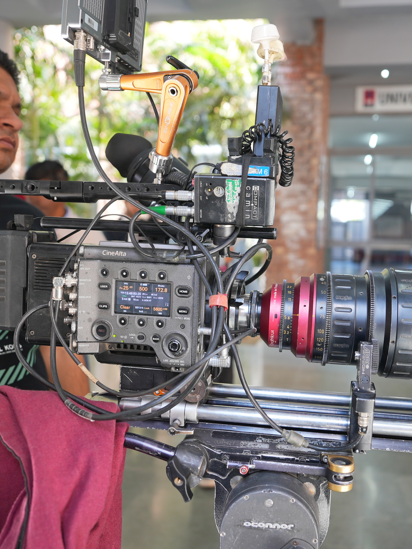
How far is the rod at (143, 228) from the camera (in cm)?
71.4
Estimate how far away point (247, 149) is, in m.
0.669
